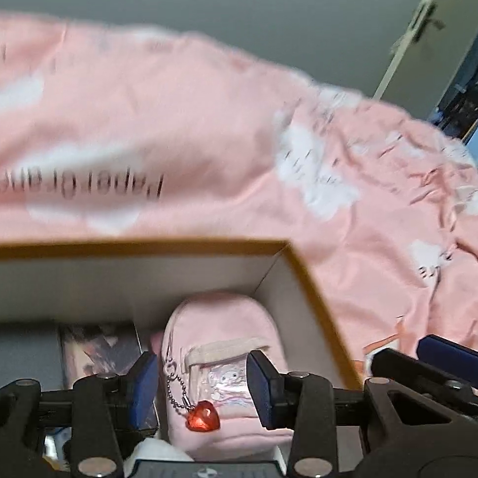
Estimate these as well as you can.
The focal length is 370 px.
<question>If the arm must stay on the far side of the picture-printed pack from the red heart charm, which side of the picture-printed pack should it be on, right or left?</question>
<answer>Left.</answer>
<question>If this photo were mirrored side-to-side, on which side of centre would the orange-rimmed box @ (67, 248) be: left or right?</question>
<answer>Right.</answer>
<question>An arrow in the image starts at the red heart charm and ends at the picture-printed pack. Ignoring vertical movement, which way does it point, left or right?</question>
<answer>Left.</answer>
